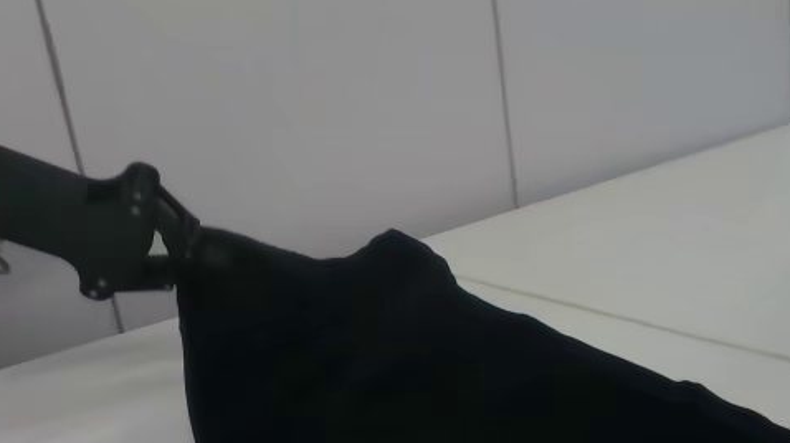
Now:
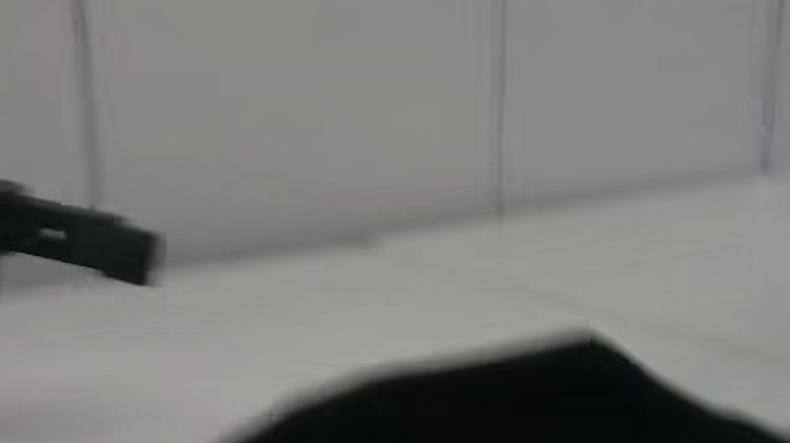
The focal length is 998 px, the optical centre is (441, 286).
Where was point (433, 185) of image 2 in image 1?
[446, 187]
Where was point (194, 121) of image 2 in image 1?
[189, 157]
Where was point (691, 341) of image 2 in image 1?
[716, 347]
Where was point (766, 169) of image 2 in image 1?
out of view
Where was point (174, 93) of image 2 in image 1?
[165, 132]
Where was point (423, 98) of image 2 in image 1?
[425, 98]
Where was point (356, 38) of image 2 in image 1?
[346, 48]
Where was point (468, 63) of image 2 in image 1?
[467, 56]
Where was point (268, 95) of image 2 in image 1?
[262, 119]
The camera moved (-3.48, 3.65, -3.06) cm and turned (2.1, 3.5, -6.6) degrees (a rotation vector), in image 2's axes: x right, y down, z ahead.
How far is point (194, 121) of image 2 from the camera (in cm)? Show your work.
In image 1: (189, 157)
Lens distortion: small
Without the rotation = (189, 157) rotated by (-2.1, -3.5, 6.6) degrees = (139, 160)
Disparity in x = 139 - 194 = -55 px
Pixels from centre = 139 - 441 = -302 px
Depth = (focal length * move right - pixels from centre * move ahead) / disparity = (998 * (-3.48) - (-302) * (-3.06)) / (-55) = (-3473.04 - 924.12) / (-55) = -4397.16 / (-55) = 79.9 cm
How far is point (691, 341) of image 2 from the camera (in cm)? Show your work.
In image 1: (716, 347)
Lens distortion: small
Without the rotation = (716, 347) rotated by (-2.1, -3.5, 6.6) degrees = (642, 410)
Disparity in y = 410 - 341 = 69 px
Pixels from centre = 410 - 286 = 124 px
Depth = (focal length * move down - pixels from centre * move ahead) / disparity = (998 * 3.65 - 124 * (-3.06)) / 69 = (3642.7 - (-379.44)) / 69 = 4022.14 / 69 = 58.3 cm
